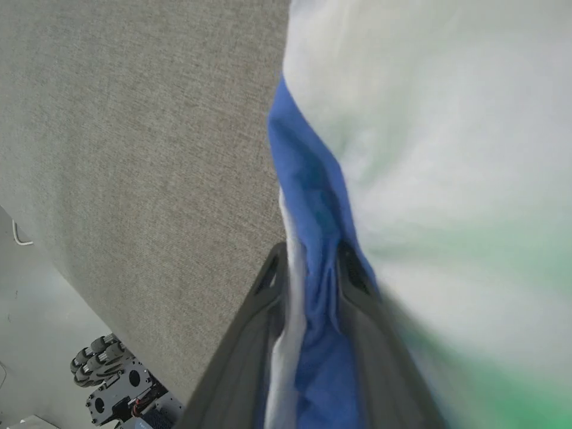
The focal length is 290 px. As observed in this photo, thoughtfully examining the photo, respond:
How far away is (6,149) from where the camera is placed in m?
0.23

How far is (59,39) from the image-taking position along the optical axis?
0.18m

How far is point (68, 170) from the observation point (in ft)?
0.61

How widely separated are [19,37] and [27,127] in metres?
0.06

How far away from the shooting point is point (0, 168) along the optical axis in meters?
0.24

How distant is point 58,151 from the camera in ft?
0.63

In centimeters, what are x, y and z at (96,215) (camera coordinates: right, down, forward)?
(-10.5, 0.0, 17.1)

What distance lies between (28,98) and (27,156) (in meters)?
0.04

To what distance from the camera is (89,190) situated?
6.84 inches

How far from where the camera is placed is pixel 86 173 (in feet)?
0.57

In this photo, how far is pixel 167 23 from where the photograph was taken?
0.443ft

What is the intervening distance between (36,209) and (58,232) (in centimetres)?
3.5

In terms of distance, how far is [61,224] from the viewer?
0.19 m

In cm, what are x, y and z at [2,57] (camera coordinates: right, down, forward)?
(-21.0, -11.6, 22.2)

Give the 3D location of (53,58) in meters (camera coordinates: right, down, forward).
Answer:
(-0.144, -0.097, 0.187)

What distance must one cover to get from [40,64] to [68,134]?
5.8 cm
